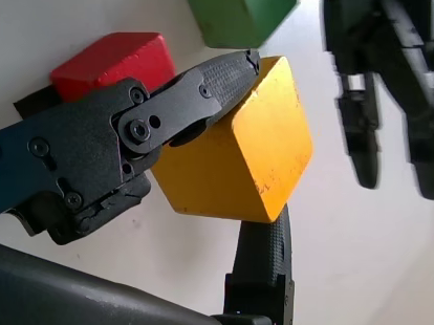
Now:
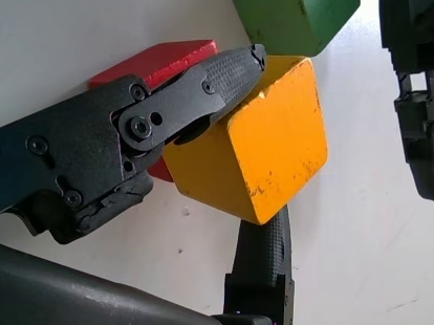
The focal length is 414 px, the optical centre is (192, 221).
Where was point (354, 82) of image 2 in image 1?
[298, 71]
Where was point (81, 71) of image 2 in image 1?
[43, 59]
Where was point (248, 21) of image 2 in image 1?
[198, 15]
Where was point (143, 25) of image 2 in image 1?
[100, 17]
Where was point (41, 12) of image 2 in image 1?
[5, 3]
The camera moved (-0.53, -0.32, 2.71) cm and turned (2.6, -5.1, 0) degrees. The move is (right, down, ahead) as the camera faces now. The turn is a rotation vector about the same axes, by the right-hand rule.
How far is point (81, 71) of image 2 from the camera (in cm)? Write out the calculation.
Match in image 1: (43, 59)
Lens distortion: small
With the camera's turn undone = (43, 59) rotated by (-2.6, 5.1, 0) degrees = (85, 84)
Shift in y = 84 - 71 = 13 px
Pixels from centre = 84 - 221 = -137 px
Depth = (focal length × move down - pixels from centre × move ahead) / shift = (414 × (-0.32) - (-137) × 2.71) / 13 = (-132.48 - (-371.27)) / 13 = 238.79 / 13 = 18.4 cm
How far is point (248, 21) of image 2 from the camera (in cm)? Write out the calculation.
Match in image 1: (198, 15)
Lens distortion: small
With the camera's turn undone = (198, 15) rotated by (-2.6, 5.1, 0) degrees = (234, 37)
Shift in y = 37 - 21 = 16 px
Pixels from centre = 37 - 221 = -184 px
Depth = (focal length × move down - pixels from centre × move ahead) / shift = (414 × (-0.32) - (-184) × 2.71) / 16 = (-132.48 - (-498.64)) / 16 = 366.16 / 16 = 22.9 cm
